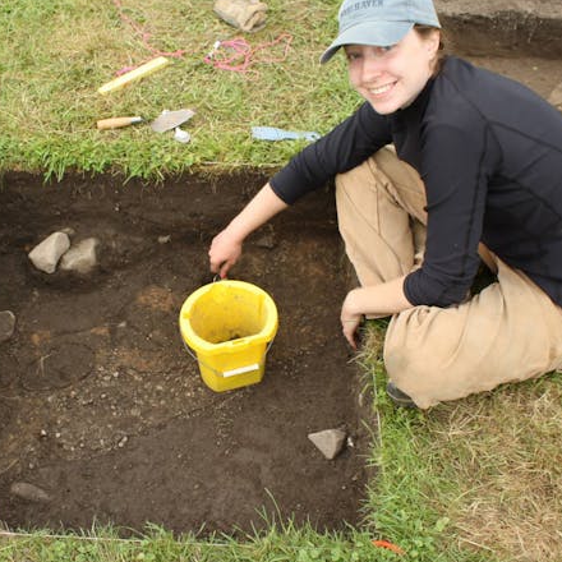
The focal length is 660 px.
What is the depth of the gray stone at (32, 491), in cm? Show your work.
Edges: (10, 487), (51, 498)
Physical size ≈ 14.5 cm
Size in the image = √((51 - 10)² + (498 - 487)²) = 42 px
Distance = focal length × physical size / size in the image = 660 × 14.5 / 42 = 227.9 cm
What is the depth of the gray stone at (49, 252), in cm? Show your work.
Edges: (62, 230), (38, 270)
Physical size ≈ 19.3 cm
Size in the image = √((62 - 38)² + (270 - 230)²) = 47 px
Distance = focal length × physical size / size in the image = 660 × 19.3 / 47 = 271.0 cm
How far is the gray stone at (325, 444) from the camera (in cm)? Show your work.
Edges: (307, 437), (347, 438)
Physical size ≈ 13.7 cm
Size in the image = √((347 - 307)² + (438 - 437)²) = 40 px
Distance = focal length × physical size / size in the image = 660 × 13.7 / 40 = 226.1 cm
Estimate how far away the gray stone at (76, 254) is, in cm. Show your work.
Edges: (60, 262), (97, 262)
Physical size ≈ 15.7 cm
Size in the image = 97 - 60 = 37 px
Distance = focal length × physical size / size in the image = 660 × 15.7 / 37 = 280.1 cm
